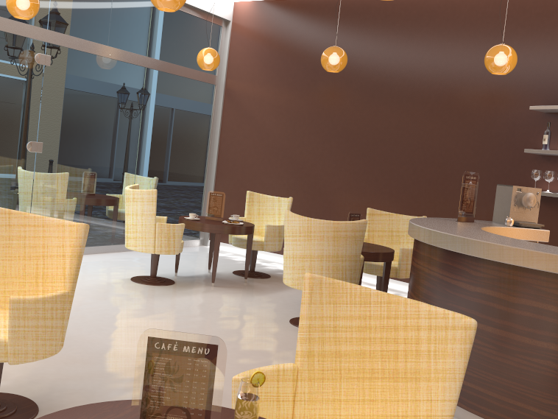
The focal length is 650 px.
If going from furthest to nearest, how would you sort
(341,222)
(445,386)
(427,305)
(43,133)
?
(43,133) > (341,222) > (427,305) > (445,386)

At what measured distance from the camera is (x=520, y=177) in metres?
7.21

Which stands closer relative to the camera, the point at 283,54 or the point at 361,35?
the point at 361,35

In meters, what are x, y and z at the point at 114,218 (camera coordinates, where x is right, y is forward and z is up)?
(-2.17, 8.52, -0.12)

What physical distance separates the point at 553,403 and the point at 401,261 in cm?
336

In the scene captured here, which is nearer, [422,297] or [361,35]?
[422,297]

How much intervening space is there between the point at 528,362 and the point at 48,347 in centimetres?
254

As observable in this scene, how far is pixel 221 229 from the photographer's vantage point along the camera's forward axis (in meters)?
7.07

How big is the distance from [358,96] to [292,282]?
3.84m

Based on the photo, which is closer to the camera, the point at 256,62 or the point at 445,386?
the point at 445,386

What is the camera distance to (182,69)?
9247 millimetres

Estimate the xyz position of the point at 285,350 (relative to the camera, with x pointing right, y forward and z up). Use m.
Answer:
(0.05, 5.06, -1.08)

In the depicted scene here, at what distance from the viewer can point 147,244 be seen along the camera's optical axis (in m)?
6.67

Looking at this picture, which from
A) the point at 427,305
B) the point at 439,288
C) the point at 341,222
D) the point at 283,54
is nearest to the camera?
the point at 427,305

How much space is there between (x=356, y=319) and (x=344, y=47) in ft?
22.8

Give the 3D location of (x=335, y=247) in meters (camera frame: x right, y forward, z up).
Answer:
(0.47, 5.55, -0.32)

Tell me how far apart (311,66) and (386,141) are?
1.63 meters

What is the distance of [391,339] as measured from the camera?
2.43 meters

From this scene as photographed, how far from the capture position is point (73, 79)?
300 inches

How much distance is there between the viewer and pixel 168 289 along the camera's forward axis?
6.74 metres

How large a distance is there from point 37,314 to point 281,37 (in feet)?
23.5

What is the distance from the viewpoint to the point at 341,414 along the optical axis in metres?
2.48

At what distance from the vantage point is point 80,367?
4.11 m
